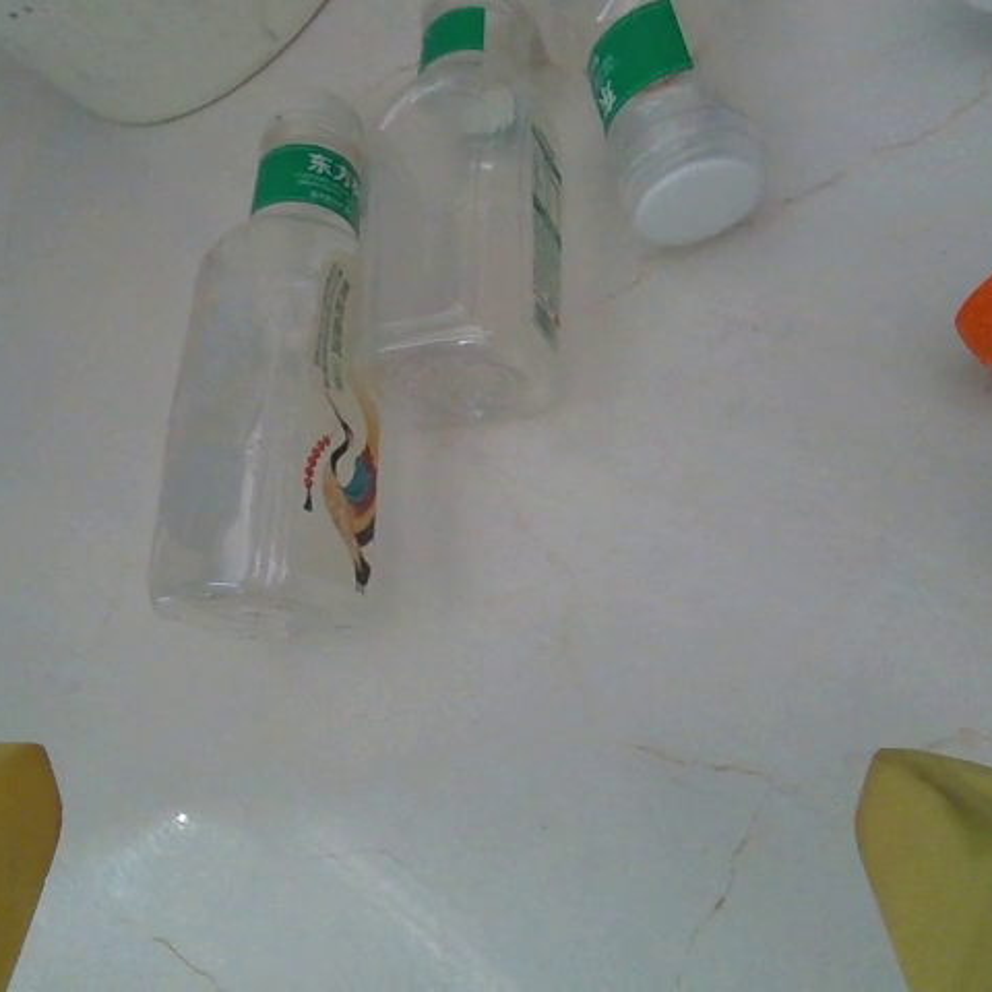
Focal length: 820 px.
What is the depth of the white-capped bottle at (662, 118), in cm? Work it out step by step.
Real span ≈ 3.5 cm
Endpoints: (603, 134), (725, 103)
Span in pixels = √((725 − 603)² + (134 − 103)²) = 126 px
Distance = focal length × real span ÷ span in pixels = 820 × 3.5 ÷ 126 = 22.8 cm
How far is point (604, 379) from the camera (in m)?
0.268
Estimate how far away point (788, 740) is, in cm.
21.6
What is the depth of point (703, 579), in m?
0.237
